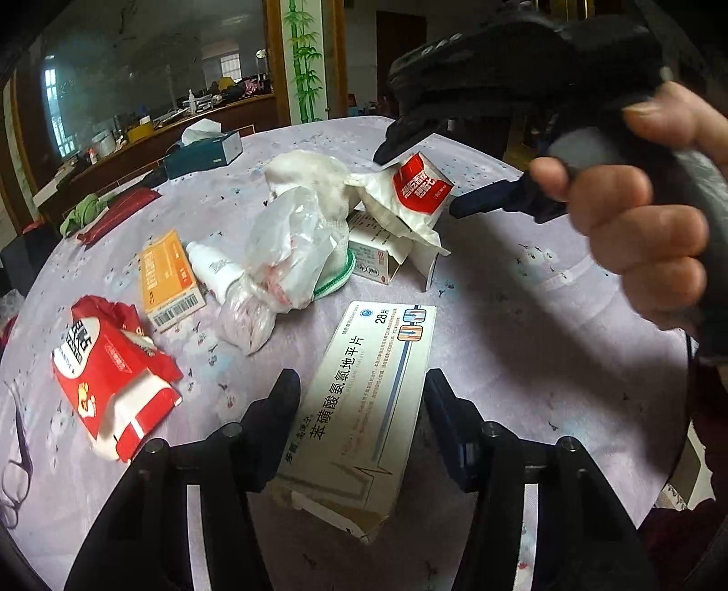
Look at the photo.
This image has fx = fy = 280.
How far from the camera would you say the point at 197,396 is?
a. 19 mm
b. 37 mm
c. 143 mm
d. 73 mm
Answer: c.
What is the distance between the camera and the point at 525,251?
a. 227 mm
b. 406 mm
Answer: a.
Is the point at 330,433 or the point at 201,113 the nearer one?
a. the point at 330,433
b. the point at 201,113
Answer: a.
Q: distance between the point at 350,291 and the point at 330,433?
a. 116 mm
b. 36 mm
c. 65 mm
d. 20 mm
Answer: a.
